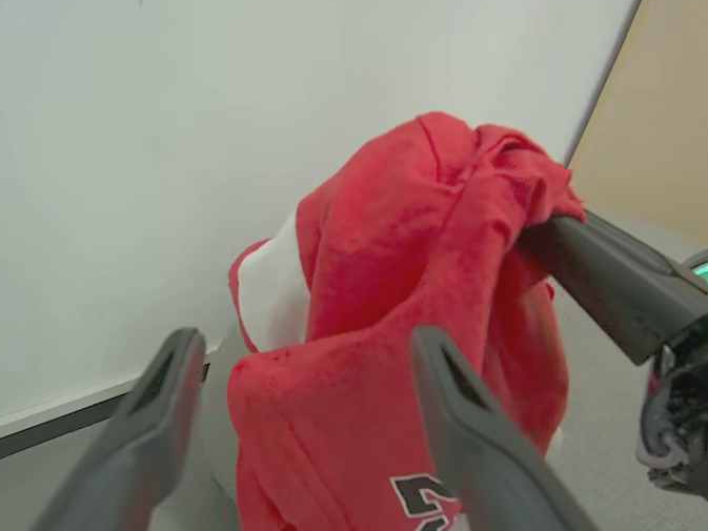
Along the viewing direction, how far away is point [35, 493] in cm? The photo places point [35, 493] at a depth of 63.5 cm.
how far apart point [122, 352] and point [172, 164]
(Unit: cm) The 3D distance between point [122, 352] and point [172, 164] comes to 29.8 cm.
Point [122, 352] — depth in cm? From where the picture was taken, point [122, 352] is about 74.3 cm away.
Along the viewing direction, how far away is point [95, 289] in cm? From the viewpoint of this photo, point [95, 289] is 66.6 cm away.
What distance separates point [41, 41] from the camera in cm? From where the picture was taken, point [41, 41] is about 50.2 cm away.
point [603, 119] vs point [172, 164], which is further away Between point [603, 119] and point [172, 164], the greater distance from the camera belongs to point [603, 119].
What is the depth value of point [150, 245] in cm? The range from the camera to point [150, 245] is 70.3 cm.
How far is it from point [603, 119] over to point [95, 289] in cm? The direct distance between point [603, 119] and point [95, 289] works out to 140.4 cm.
